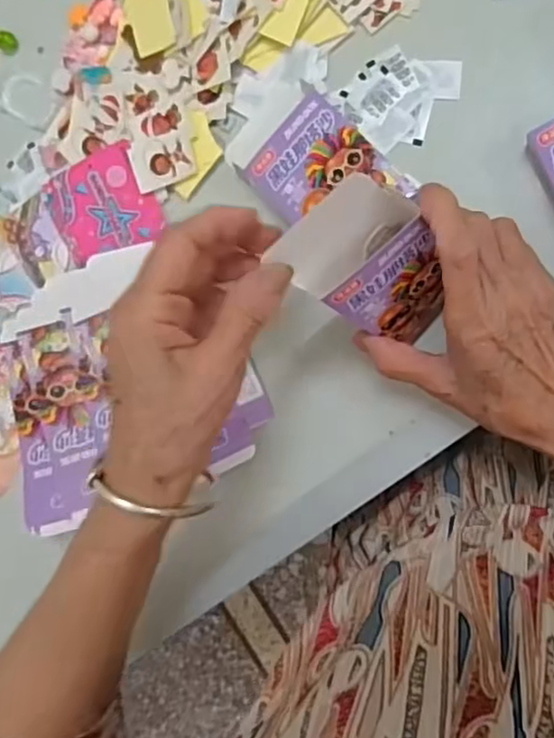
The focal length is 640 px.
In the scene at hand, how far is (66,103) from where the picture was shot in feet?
1.527

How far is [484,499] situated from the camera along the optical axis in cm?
39.3

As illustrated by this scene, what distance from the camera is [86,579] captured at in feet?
1.031

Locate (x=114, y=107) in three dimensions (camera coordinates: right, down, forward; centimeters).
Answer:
(-9.6, -17.3, 44.2)

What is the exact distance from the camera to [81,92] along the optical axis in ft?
1.480

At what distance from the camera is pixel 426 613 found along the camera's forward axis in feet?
0.911

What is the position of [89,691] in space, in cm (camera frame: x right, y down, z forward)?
(-7.8, 14.9, 34.4)

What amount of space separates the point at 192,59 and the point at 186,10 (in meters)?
0.029

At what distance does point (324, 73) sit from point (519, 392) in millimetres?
237

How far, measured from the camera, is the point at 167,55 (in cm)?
42.3

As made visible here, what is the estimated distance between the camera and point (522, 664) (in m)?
0.237

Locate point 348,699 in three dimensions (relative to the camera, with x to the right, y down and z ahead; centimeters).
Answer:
(3.2, 12.3, 25.2)

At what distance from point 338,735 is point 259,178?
0.296 meters

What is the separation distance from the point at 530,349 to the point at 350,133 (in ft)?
0.556

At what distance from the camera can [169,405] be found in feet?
0.937

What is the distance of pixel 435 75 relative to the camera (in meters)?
0.371

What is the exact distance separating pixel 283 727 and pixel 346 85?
0.346 metres

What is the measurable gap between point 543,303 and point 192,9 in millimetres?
287
